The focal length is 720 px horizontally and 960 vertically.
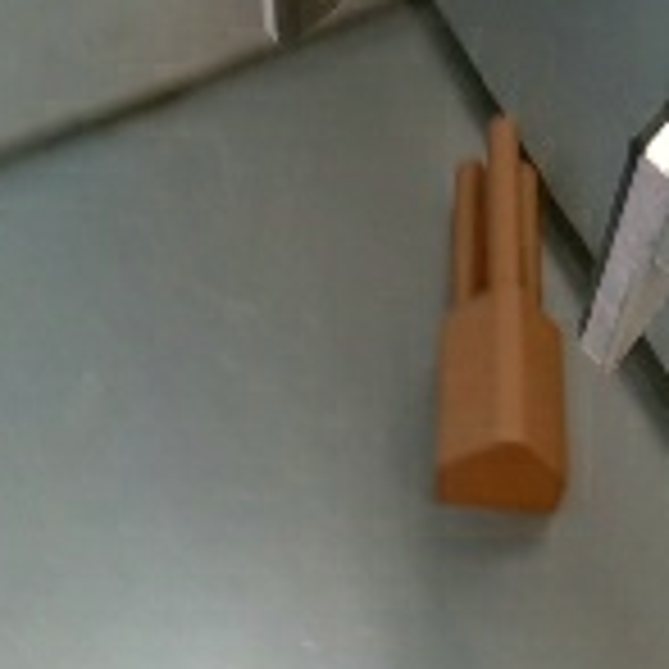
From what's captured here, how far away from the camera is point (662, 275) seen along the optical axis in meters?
0.113

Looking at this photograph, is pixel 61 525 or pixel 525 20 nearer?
pixel 61 525

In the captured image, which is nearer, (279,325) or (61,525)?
(61,525)

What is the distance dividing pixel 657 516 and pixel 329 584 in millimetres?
105

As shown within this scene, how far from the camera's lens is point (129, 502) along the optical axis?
0.762 ft

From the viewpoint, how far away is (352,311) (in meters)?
0.259

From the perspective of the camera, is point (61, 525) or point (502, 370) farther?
point (61, 525)

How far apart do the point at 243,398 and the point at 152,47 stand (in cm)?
12.4

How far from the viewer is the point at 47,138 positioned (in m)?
0.295

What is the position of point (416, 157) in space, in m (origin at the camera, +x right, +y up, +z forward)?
(0.034, 0.055, 0.289)

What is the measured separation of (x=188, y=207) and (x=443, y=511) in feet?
0.437

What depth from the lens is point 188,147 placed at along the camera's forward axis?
0.966 ft

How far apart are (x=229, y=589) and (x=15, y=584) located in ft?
0.209

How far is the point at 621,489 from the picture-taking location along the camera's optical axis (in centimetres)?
22.7

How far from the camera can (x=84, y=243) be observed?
0.276m

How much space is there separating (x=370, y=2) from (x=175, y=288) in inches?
5.31

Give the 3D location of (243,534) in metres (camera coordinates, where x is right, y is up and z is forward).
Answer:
(-0.028, -0.046, 0.226)

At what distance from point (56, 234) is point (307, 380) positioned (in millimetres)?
108

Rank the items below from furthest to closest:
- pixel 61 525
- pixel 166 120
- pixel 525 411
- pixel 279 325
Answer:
1. pixel 166 120
2. pixel 279 325
3. pixel 61 525
4. pixel 525 411

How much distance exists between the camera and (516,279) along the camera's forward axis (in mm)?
223

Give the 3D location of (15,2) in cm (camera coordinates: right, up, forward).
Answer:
(-12.2, 9.6, 27.9)

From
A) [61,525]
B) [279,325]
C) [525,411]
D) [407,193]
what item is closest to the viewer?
[525,411]

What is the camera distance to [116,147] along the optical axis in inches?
11.66
